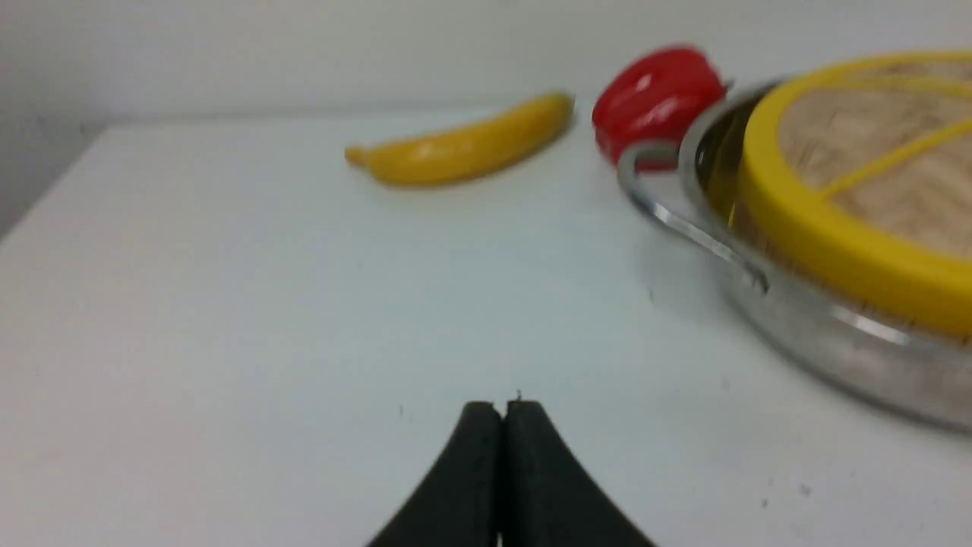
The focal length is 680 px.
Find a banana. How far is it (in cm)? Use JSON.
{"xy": [463, 143], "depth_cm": 47.6}
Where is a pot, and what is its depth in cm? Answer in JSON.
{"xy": [798, 318], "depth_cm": 27.7}
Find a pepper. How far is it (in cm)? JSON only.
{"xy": [653, 96], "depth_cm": 45.0}
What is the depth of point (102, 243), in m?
0.443
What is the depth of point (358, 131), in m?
0.567
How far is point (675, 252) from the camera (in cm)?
40.0
